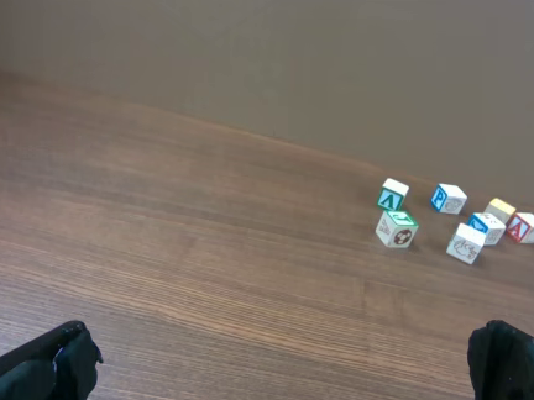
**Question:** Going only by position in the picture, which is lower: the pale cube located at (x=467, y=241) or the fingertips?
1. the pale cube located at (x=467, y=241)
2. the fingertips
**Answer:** 2

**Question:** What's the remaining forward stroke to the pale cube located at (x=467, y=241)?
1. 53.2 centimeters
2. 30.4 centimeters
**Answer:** 2

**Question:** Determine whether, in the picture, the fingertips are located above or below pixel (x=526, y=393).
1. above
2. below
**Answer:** 1

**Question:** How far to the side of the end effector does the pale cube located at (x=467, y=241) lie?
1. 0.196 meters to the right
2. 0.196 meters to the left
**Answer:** 1

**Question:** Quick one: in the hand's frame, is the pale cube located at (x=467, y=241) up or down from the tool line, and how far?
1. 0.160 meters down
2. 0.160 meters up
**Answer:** 1

